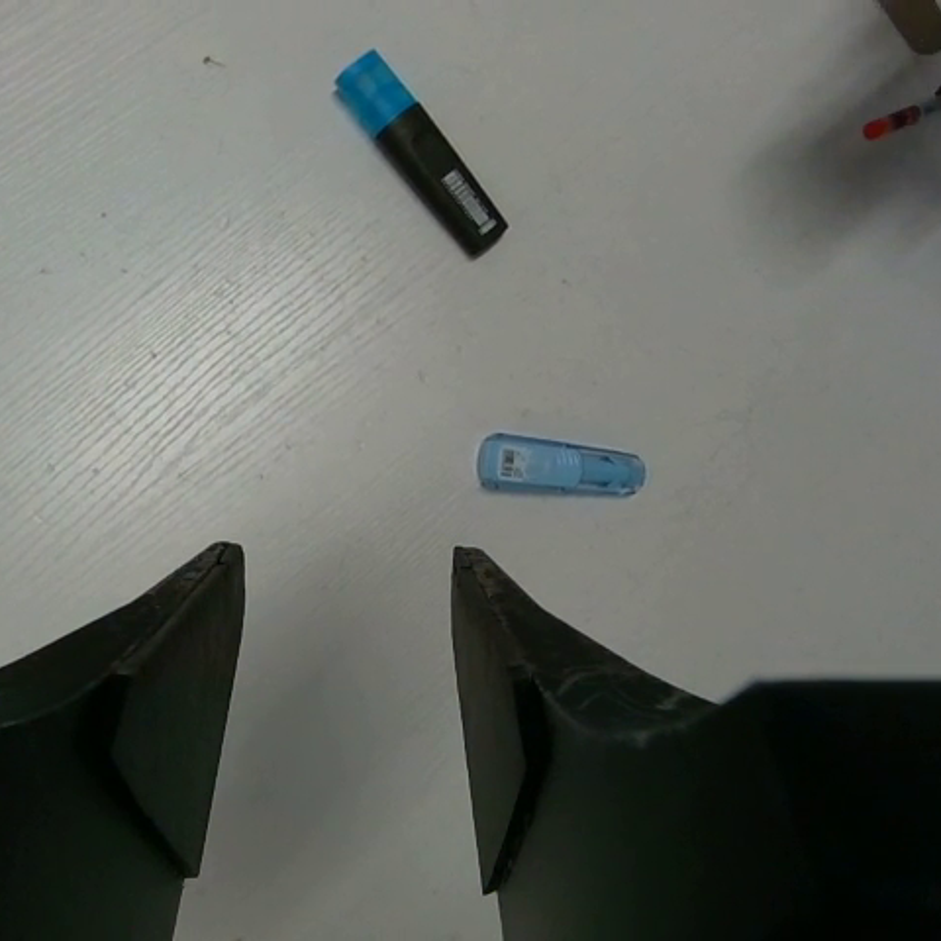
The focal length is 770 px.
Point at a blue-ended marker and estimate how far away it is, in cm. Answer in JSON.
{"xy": [383, 106], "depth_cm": 35.7}
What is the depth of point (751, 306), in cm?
40.9
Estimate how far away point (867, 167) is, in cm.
42.4
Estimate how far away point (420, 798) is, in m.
0.368
